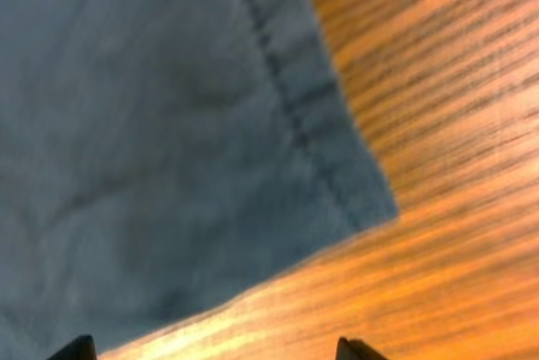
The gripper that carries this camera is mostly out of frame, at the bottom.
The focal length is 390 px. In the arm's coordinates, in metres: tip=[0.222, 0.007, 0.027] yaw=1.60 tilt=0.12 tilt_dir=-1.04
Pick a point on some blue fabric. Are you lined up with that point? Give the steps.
Blue fabric: pixel (106, 157)
Going straight down, the gripper lands at: (238, 260)
Error right in the image ≈ -0.040 m
Error up in the image ≈ 0.034 m
Image right, in the arm's axes = (cos(yaw), sin(yaw)) = (cos(1.60), sin(1.60)) = (-0.029, 1.000)
Image up, in the arm's axes = (-sin(yaw), cos(yaw)) = (-1.000, -0.029)
Move = error right × image right + error up × image up = -0.040 × (-0.029, 1.000) + 0.034 × (-1.000, -0.029) = (-0.033, -0.041) m
Target = tip + move = (0.222, 0.007) + (-0.033, -0.041) = (0.189, -0.034) m
Length of the move = √((-0.033)² + (-0.041)²) = 0.053 m
Lined up (within 0.02 m)? 0.053 ≥ 0.02, so no
